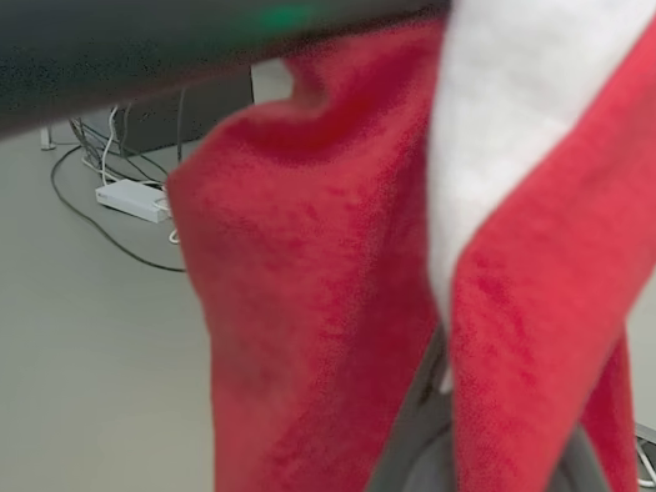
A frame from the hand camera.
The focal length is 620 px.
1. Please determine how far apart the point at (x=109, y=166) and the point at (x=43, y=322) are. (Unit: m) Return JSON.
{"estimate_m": 0.74}
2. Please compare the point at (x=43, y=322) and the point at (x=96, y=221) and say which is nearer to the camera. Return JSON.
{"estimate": "point at (x=43, y=322)"}
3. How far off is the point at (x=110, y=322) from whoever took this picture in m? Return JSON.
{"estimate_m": 1.16}
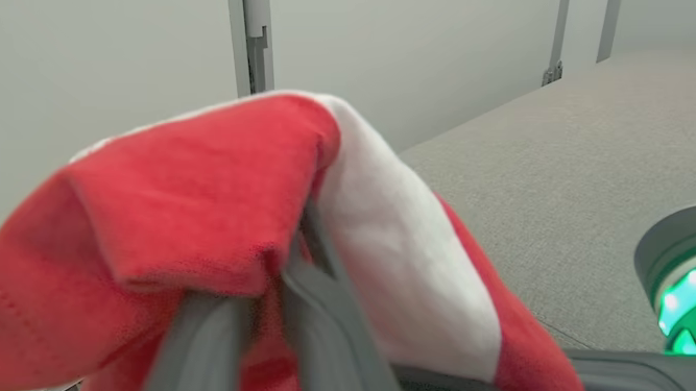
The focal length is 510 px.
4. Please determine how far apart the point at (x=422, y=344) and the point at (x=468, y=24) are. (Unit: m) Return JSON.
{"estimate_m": 1.18}
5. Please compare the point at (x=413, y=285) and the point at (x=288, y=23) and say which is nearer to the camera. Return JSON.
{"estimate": "point at (x=413, y=285)"}
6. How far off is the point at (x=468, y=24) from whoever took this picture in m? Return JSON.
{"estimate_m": 1.18}
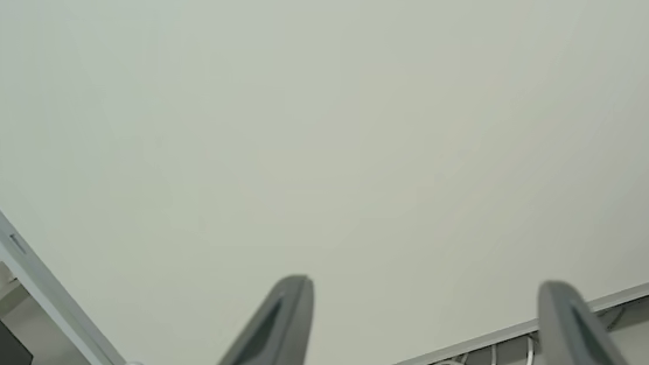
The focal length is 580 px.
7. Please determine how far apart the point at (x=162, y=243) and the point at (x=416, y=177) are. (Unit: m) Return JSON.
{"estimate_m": 0.39}
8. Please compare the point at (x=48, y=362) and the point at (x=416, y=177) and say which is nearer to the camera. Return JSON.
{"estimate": "point at (x=416, y=177)"}
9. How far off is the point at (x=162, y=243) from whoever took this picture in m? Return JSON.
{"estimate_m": 0.88}
